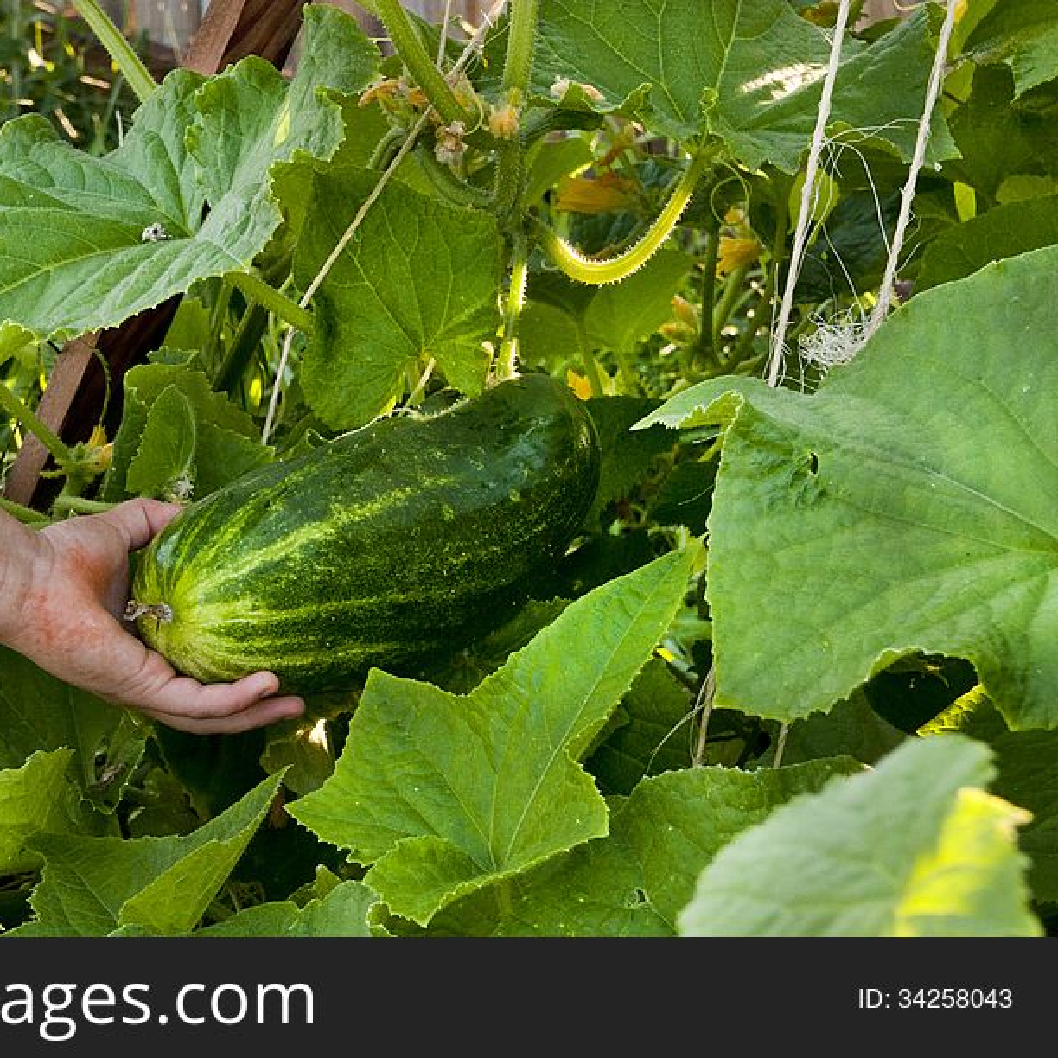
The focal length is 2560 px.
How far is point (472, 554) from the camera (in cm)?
124.5
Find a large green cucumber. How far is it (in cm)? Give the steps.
Position in the image: (372, 543)
Edges: (144, 637), (597, 450)
Size in pixels = √((597 − 144)² + (637 − 450)²) = 490 px
Real size ≈ 24.0 cm
Depth = focal length × real size ÷ size in pixels = 2560 × 24.0 ÷ 490 = 125.4 cm
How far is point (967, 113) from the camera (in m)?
1.423
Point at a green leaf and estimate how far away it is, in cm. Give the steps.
Position in the image: (637, 858)
Edges: (433, 934), (844, 761)
Size in pixels = √((844 − 433)² + (934 − 761)²) = 446 px
Real size ≈ 19.2 cm
Depth = focal length × real size ÷ size in pixels = 2560 × 19.2 ÷ 446 = 110.2 cm
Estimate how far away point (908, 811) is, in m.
0.808
